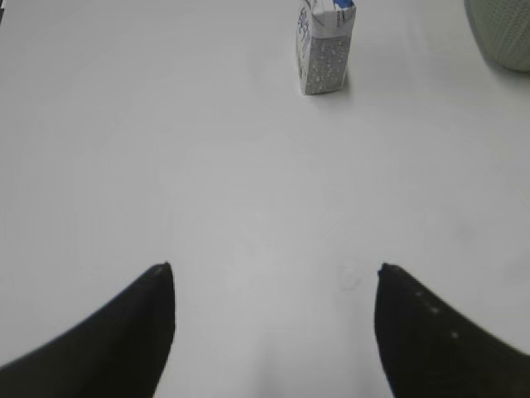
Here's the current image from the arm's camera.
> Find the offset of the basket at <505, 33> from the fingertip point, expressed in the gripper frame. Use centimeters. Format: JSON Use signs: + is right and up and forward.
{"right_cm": 21.6, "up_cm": 7.3, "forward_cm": 30.5}
